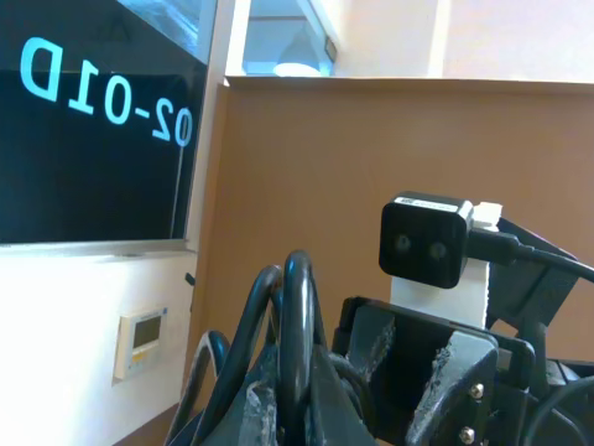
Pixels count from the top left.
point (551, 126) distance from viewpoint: 0.701 m
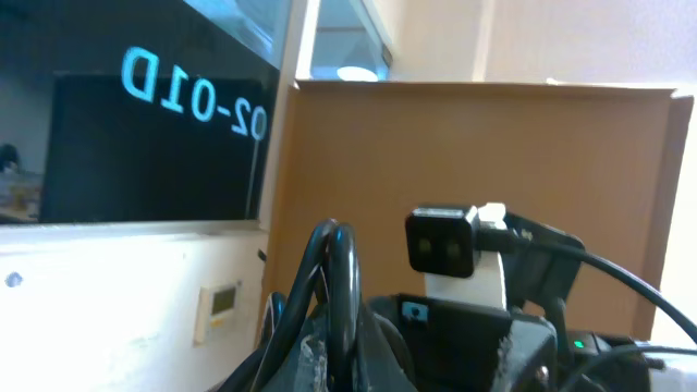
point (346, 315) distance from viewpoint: 0.076 m
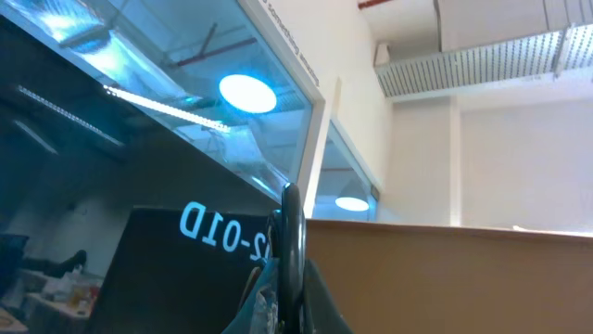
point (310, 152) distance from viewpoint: 1.191 m
